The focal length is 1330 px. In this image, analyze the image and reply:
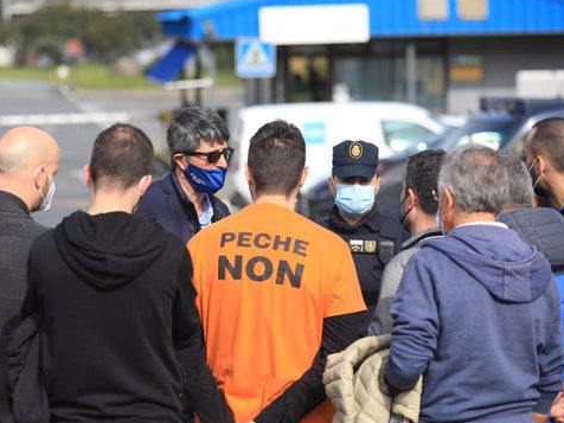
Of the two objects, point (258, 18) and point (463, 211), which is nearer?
point (463, 211)

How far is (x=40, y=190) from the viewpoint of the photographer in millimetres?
4881

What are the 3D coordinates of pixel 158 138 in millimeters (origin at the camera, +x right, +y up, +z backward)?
(-3707, 2200, -39715)

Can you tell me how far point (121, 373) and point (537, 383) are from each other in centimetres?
138

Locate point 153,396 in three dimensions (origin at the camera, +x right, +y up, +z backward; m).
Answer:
(-0.43, -0.61, -4.40)

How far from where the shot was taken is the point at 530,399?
14.5 feet

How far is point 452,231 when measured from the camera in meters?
4.32

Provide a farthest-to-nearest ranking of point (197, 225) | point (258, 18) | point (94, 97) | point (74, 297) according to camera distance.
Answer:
point (94, 97)
point (258, 18)
point (197, 225)
point (74, 297)

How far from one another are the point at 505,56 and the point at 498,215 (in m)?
26.9

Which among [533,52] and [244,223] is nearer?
[244,223]

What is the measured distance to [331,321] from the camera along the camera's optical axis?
465 cm

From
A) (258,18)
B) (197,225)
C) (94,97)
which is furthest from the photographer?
(94,97)

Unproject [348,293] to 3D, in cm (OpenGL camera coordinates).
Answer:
(23, -29, -465)

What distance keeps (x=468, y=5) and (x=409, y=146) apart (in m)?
11.0

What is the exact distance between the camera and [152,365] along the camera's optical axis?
4400 mm

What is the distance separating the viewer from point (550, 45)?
30.9m

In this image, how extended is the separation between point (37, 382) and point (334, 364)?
3.27ft

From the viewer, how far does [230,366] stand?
471 cm

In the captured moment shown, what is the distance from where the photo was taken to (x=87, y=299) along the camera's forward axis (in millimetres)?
4331

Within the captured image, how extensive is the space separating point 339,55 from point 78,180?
6692 mm

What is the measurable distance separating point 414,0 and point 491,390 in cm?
2542

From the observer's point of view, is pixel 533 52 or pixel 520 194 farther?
pixel 533 52

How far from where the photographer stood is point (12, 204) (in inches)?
190
